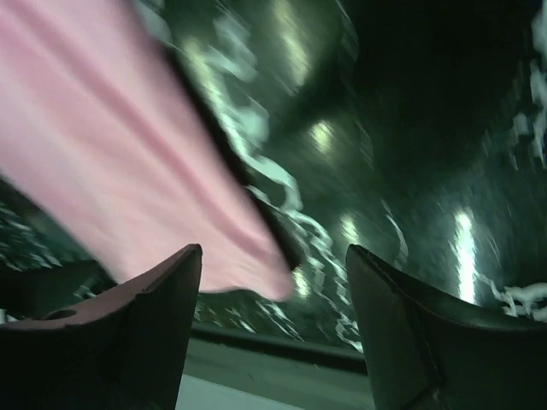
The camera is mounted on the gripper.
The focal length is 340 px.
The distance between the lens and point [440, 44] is 112 mm.
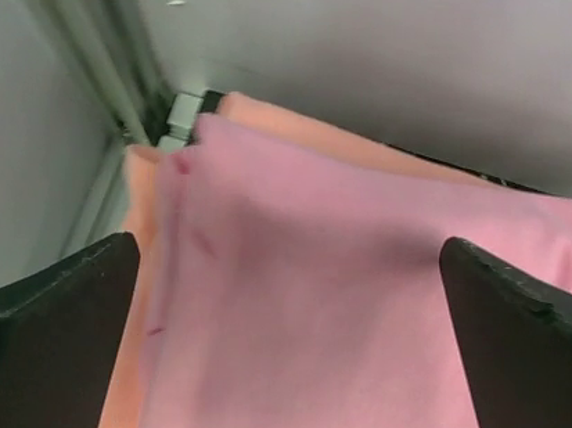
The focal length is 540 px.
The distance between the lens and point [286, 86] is 265 mm.
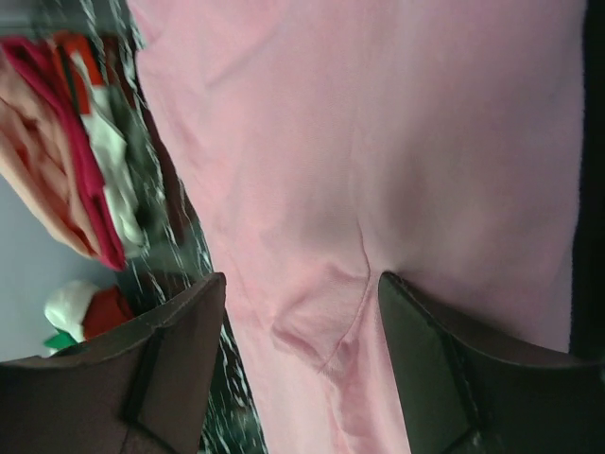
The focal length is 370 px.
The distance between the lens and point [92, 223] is 375 mm.
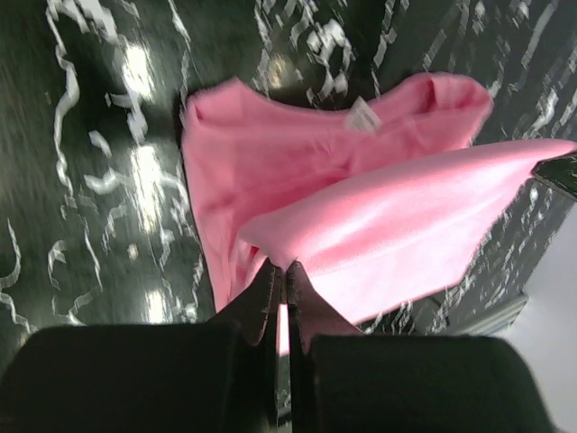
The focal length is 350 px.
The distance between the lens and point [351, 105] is 240 mm.
